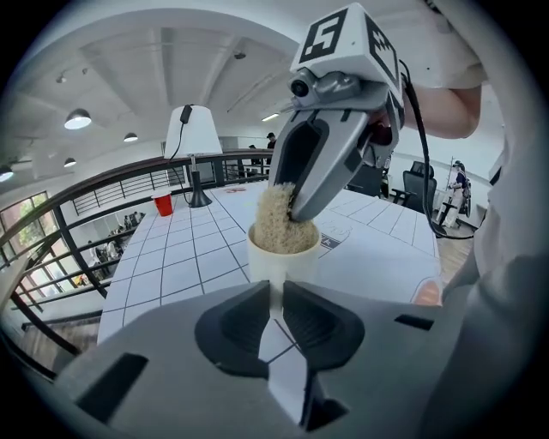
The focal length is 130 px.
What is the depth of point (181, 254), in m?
0.226
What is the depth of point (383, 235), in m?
0.282
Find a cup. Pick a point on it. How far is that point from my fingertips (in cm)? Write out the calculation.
Where the fingertips would meet: at (283, 277), depth ≈ 11.0 cm
Cup: at (273, 267), depth ≈ 11.9 cm
Forward = object depth - fingertip depth = 11.9 - 11.0 = 0.9 cm
Right of the fingertips ≈ -0.9 cm
Down from the fingertips ≈ -0.6 cm
Straight-line distance = sqrt(forward^2 + right^2 + down^2) = sqrt(0.9^2 + (-0.9)^2 + (-0.6)^2) = 1.4 cm
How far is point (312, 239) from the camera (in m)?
0.122
